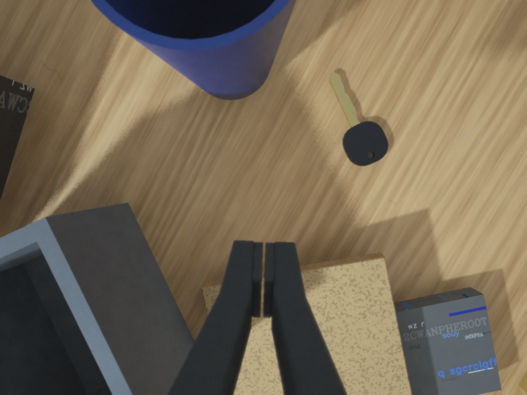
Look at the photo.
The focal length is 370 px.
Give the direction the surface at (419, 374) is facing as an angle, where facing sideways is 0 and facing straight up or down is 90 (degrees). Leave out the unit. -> 90
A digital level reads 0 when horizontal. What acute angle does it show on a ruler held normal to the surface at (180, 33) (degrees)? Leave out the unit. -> 5
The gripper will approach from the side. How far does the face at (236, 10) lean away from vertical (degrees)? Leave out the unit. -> 5
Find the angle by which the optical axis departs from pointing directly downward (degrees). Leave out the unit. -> 3
